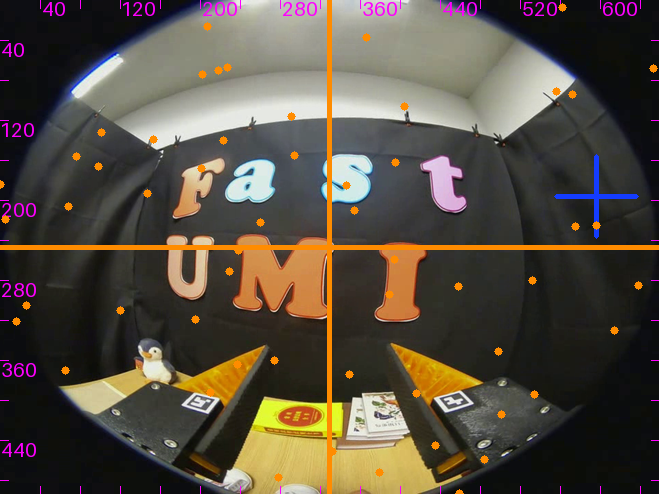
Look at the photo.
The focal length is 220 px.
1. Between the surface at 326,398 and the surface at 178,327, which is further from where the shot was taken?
The surface at 178,327.
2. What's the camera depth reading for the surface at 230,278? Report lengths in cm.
83.1 cm.
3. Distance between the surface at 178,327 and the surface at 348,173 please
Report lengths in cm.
110.8 cm.
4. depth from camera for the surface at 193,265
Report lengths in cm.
87.1 cm.
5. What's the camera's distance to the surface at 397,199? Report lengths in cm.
82.5 cm.
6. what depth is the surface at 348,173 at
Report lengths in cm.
87.3 cm.
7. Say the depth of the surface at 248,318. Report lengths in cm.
78.9 cm.
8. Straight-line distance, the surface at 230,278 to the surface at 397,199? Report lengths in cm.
74.6 cm.
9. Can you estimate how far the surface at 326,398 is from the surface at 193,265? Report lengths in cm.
84.5 cm.
